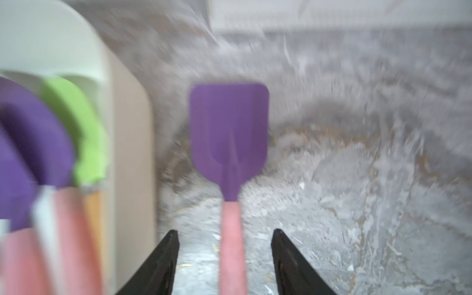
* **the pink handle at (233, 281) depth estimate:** 0.144m.
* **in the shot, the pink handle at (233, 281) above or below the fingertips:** Below.
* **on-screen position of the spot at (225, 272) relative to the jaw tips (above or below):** Below.
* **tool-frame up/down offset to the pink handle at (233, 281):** Down: 0.074m.
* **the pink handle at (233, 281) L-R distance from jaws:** Right: 0.003m.
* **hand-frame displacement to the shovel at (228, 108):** Left: 0.002m, up: 0.048m and forward: 0.094m.
